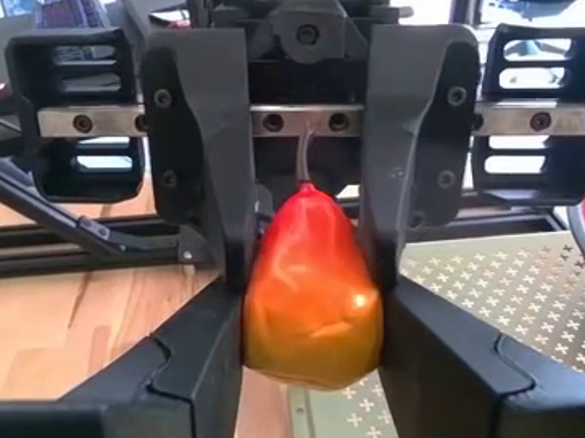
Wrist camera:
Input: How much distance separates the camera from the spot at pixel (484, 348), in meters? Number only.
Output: 0.07
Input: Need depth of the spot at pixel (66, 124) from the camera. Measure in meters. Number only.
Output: 0.16
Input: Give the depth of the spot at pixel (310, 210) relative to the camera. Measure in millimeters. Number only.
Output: 105
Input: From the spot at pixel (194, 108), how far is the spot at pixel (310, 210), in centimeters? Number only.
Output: 4
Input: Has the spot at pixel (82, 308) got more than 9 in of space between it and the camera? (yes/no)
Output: Yes
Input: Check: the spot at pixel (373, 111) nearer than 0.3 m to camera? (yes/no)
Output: Yes
